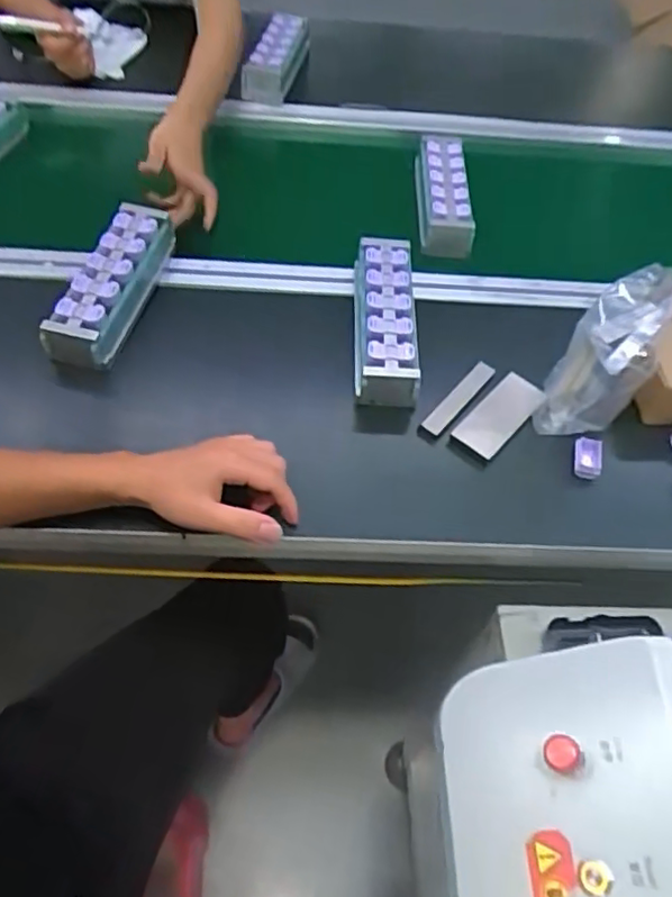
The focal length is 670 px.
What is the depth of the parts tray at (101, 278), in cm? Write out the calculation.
Endpoints: (163, 211), (62, 363)
True size ~ 18.0 cm
Size in pixels = sqrt((163 - 62)**2 + (363 - 211)**2) = 182 px
Depth = focal length * true size / size in pixels = 670 * 18.0 / 182 = 66.3 cm
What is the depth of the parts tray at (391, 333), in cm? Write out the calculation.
Endpoints: (387, 238), (387, 407)
True size ~ 16.9 cm
Size in pixels = 407 - 238 = 169 px
Depth = focal length * true size / size in pixels = 670 * 16.9 / 169 = 67.0 cm
